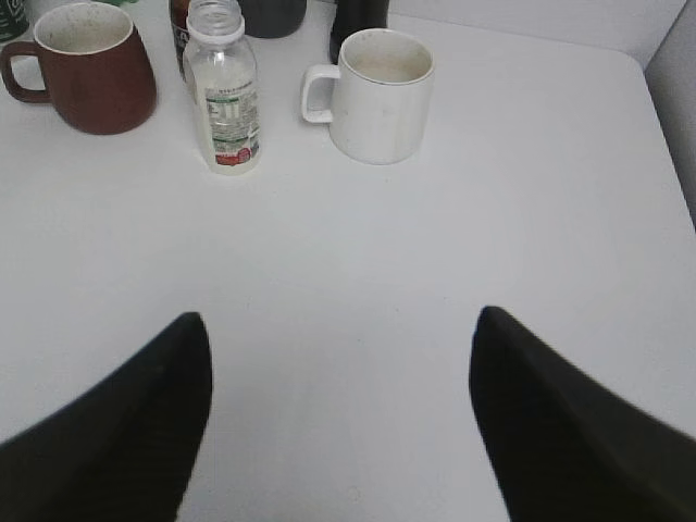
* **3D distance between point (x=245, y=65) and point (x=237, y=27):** 2.6 cm.
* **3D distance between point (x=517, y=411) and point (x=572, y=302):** 34.7 cm.
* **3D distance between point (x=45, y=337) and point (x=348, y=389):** 20.3 cm.
